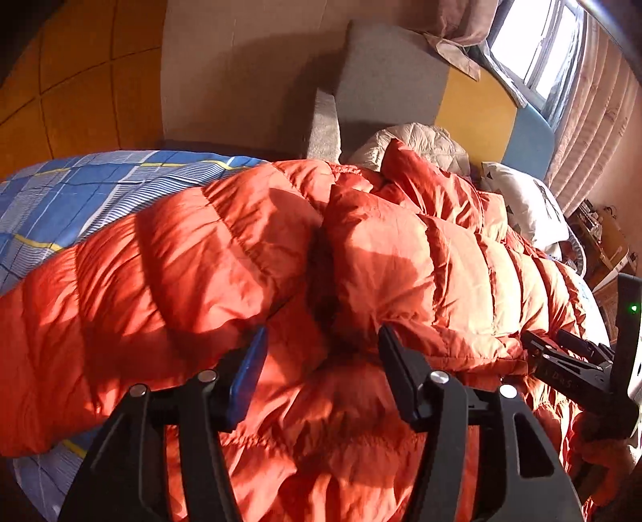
the point at column 358, row 213 depth value: 15.9 centimetres
the point at column 335, row 298 z-depth: 14.9 centimetres
depth reading for the point at column 311, row 116: 49.7 centimetres
closer: the point at column 261, row 311 or the point at column 441, row 288: the point at column 261, row 311
camera depth of the point at column 267, row 302: 13.5 centimetres
measured distance the point at column 311, row 116 to the point at column 232, row 371: 57.1 centimetres
